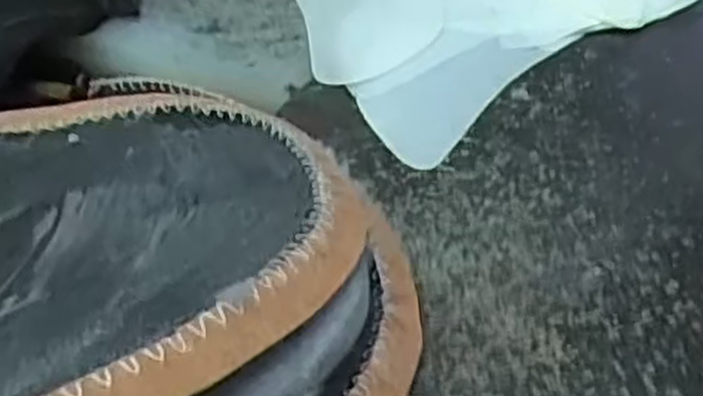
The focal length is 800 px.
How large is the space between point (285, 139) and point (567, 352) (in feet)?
0.40

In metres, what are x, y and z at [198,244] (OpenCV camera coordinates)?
(-0.041, 0.014, 0.241)

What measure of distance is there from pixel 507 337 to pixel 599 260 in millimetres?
50

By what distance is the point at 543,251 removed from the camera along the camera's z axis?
0.924 feet

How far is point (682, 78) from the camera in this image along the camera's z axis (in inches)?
14.39

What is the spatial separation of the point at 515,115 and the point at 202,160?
5.53 inches

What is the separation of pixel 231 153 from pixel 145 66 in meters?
0.15

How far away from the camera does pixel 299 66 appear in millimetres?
399

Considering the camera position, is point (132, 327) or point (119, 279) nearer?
point (132, 327)

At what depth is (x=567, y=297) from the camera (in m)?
0.26

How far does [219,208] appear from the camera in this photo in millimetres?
259

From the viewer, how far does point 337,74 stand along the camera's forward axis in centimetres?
38.7

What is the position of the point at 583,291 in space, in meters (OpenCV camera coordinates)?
(0.079, 0.032, 0.263)

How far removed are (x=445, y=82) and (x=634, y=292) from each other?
0.526 feet

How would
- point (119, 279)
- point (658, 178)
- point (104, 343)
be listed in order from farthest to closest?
1. point (658, 178)
2. point (119, 279)
3. point (104, 343)

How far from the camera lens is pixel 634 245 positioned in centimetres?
27.7

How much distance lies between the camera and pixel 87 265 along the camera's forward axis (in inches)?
9.55

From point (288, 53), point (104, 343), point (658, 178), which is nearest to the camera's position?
point (104, 343)

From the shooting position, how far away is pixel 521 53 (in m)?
0.40

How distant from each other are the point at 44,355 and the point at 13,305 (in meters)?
0.03

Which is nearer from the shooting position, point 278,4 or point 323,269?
point 323,269

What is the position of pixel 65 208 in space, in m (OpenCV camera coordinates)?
(-0.088, 0.004, 0.282)

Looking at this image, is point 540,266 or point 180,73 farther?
point 180,73
